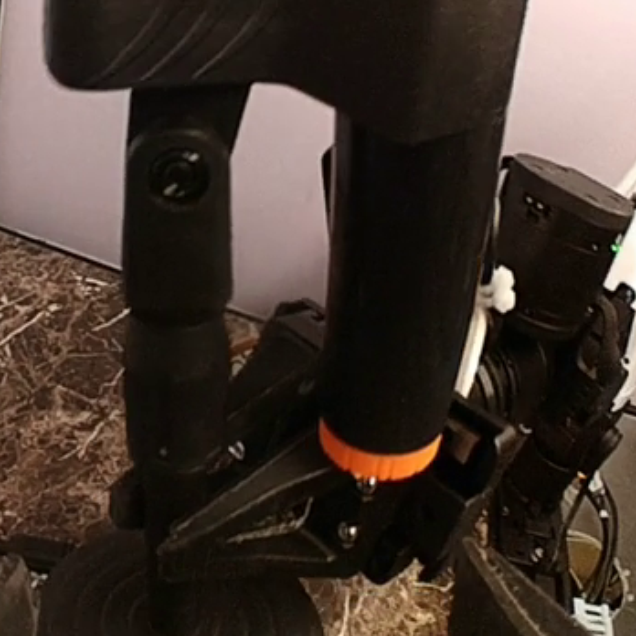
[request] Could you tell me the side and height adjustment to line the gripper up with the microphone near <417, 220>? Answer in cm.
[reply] right: 3.4 and up: 4.6
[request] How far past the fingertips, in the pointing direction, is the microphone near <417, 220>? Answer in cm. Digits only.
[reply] 4.8
